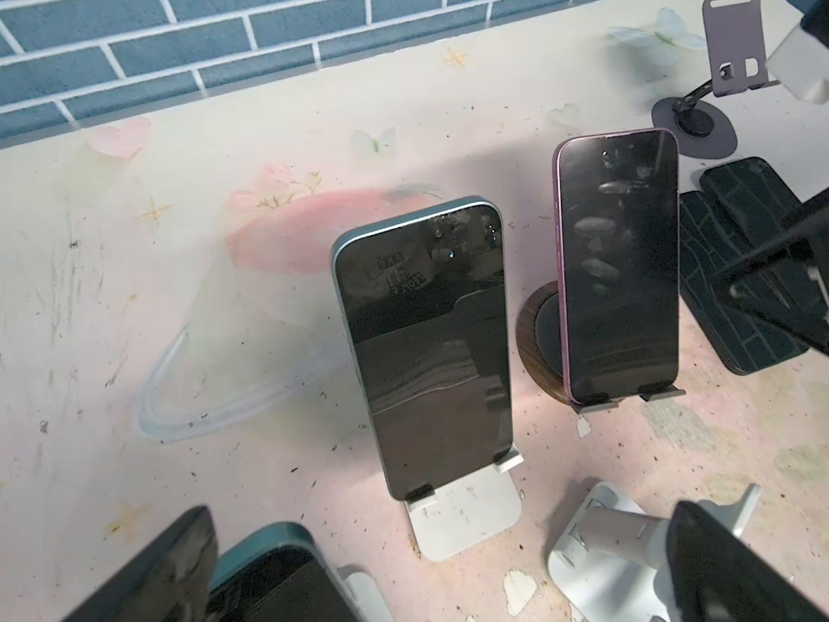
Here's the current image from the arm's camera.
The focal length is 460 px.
Should a gripper that must stay clear of the dark phone at (416, 267) avoid moving left from the purple phone at (615, 172), as seen by the camera?
Answer: Yes
If this photo were printed on thin paper and viewed through the back against a light, would the dark phone at (416, 267) appear to the right or left of the purple phone at (615, 172)?
Answer: Right
